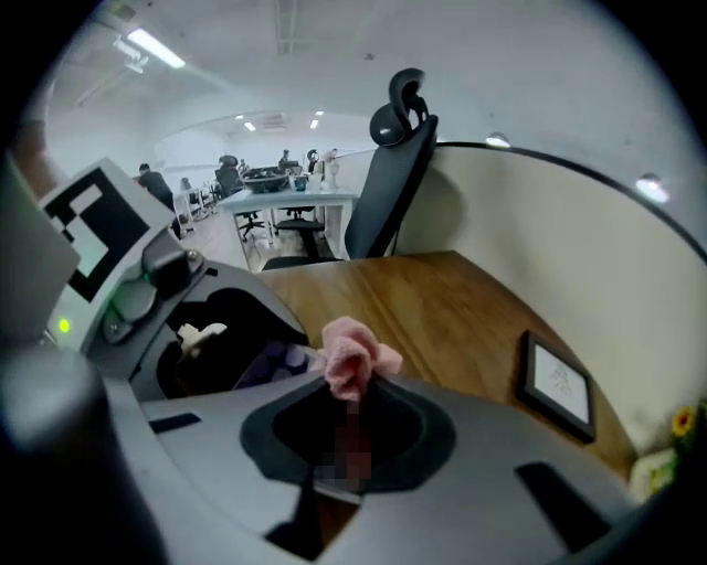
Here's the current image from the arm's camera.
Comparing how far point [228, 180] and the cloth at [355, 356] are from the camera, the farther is point [228, 180].
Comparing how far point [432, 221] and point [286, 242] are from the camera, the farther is point [286, 242].
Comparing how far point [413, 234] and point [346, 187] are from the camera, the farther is point [346, 187].
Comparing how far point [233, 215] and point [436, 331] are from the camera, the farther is point [233, 215].
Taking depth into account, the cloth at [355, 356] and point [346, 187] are 50 inches apart.
